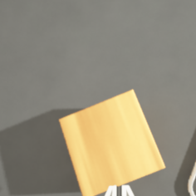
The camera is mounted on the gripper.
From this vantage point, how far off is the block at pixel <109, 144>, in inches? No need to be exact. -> 5 in
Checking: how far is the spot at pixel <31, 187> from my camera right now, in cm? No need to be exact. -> 19 cm
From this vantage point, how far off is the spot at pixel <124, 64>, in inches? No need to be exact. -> 8 in
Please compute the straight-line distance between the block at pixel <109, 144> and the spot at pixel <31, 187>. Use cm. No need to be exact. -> 8 cm
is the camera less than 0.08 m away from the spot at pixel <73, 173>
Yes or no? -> no
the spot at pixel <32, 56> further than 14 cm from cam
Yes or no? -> yes
